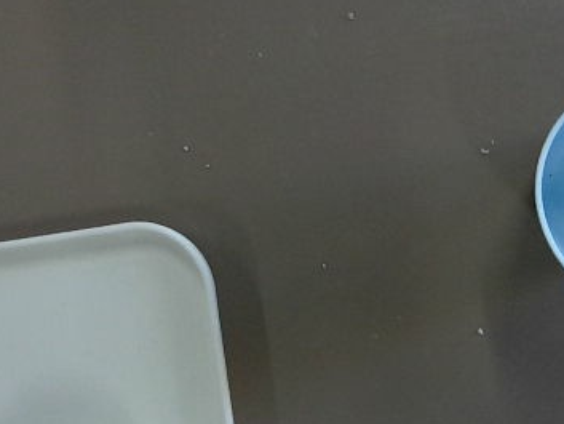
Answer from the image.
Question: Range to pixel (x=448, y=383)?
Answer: roughly 32.0 cm

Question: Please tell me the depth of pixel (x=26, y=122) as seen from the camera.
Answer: roughly 35.9 cm

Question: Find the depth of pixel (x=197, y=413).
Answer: roughly 34.4 cm

